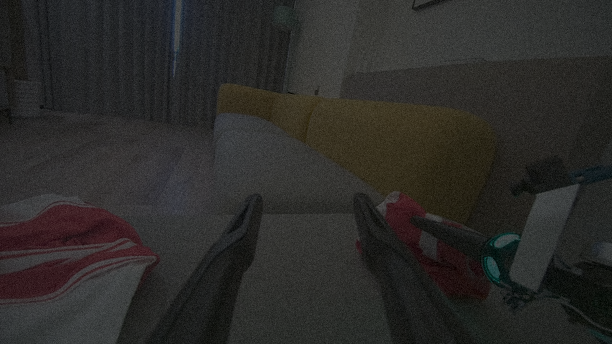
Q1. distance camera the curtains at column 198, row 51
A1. approx. 121.1 inches

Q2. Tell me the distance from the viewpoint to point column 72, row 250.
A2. approx. 8.8 inches

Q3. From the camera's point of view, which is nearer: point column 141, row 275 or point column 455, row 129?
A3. point column 141, row 275

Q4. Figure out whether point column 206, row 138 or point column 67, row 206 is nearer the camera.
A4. point column 67, row 206

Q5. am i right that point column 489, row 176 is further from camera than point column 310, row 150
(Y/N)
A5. N

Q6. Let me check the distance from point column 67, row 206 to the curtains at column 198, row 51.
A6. approx. 138.3 inches

